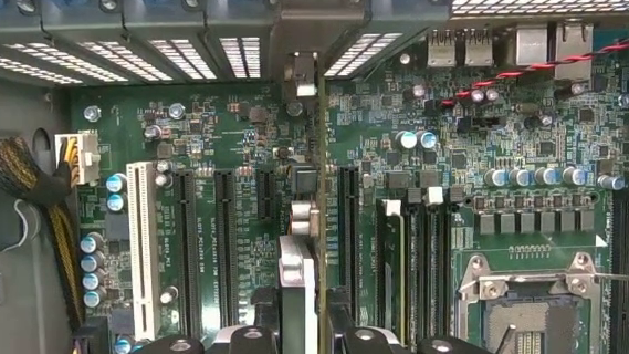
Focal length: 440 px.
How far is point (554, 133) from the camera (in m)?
0.221
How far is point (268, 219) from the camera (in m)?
0.216
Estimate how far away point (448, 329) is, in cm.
22.3
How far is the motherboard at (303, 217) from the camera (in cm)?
22.7
